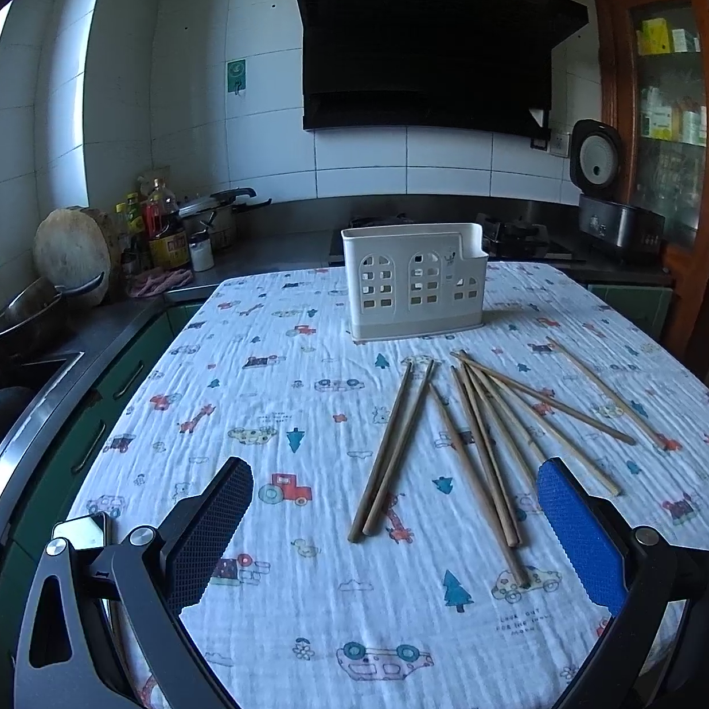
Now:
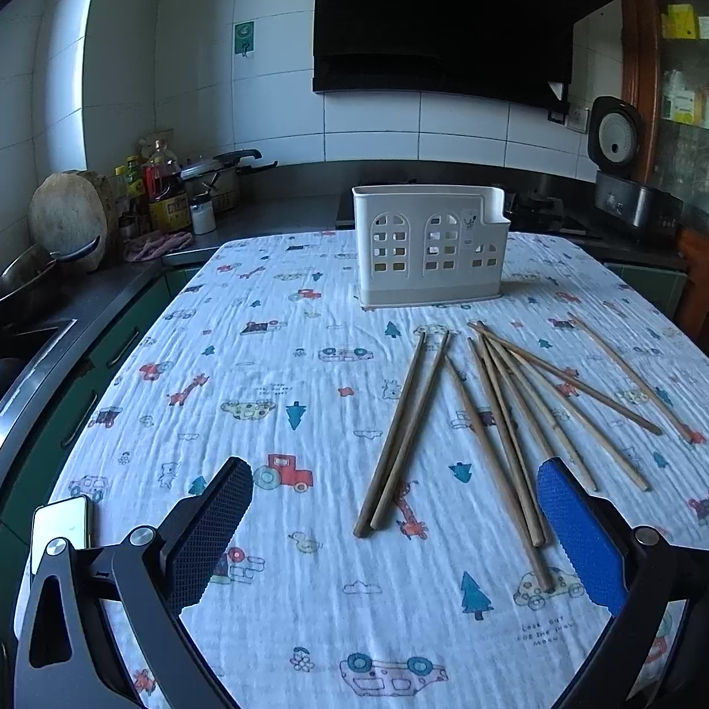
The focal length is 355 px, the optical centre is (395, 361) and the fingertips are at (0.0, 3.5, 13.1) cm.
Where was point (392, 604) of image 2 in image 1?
[382, 600]
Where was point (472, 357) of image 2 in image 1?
[455, 383]
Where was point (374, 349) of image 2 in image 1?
[365, 379]
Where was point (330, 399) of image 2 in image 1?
[325, 425]
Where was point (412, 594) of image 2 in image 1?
[400, 591]
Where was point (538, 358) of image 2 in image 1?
[516, 381]
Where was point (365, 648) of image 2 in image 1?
[358, 638]
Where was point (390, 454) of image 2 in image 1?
[380, 471]
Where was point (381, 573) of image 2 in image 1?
[373, 573]
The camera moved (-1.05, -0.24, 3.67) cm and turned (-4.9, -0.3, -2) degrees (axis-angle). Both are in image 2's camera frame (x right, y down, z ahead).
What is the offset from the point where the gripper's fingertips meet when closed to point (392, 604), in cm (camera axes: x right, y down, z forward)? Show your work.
Match in image 1: (382, 600)
Lens distortion: large, but it mostly cancels out here
Without the rotation = (382, 600) rotated by (4.9, 0.3, 2) degrees = (377, 558)
Parallax in y = 558 - 604 = -46 px
Pixels from centre = 558 - 361 = 197 px
Depth = (focal length × move down - pixels from centre × move ahead) / parallax = (355 × (-0.24) - 197 × 3.67) / (-46) = (-85.2 - 722.99) / (-46) = -808.19 / (-46) = 17.6 cm
Right of the camera ≈ -0.2 cm
Down from the camera ≈ 14.5 cm
Offset = (right, down, depth) - fingertips = (-0.2, 14.5, 17.6) - (0.0, 3.5, 13.1) = (-0.2, 11.0, 4.5) cm
Is that point where the fingertips would close? no
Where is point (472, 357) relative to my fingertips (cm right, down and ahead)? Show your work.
Match in image 1: (455, 383)
Lens distortion: too large to triangulate
Estimated depth ≈ 36.1 cm
Right of the camera ≈ 8.0 cm
Down from the camera ≈ -0.4 cm
Offset = (right, down, depth) - fingertips = (8.0, -0.4, 36.1) - (0.0, 3.5, 13.1) = (8.0, -3.9, 23.0) cm
Is that point where the fingertips would close? no
